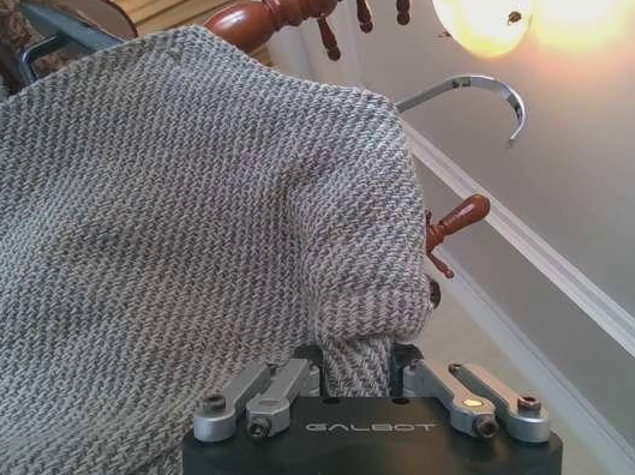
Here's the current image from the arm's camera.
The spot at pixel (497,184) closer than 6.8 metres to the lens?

Yes

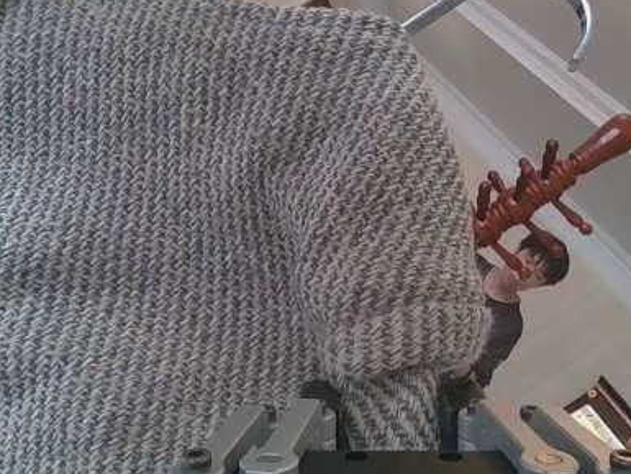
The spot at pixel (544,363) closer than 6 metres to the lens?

Yes

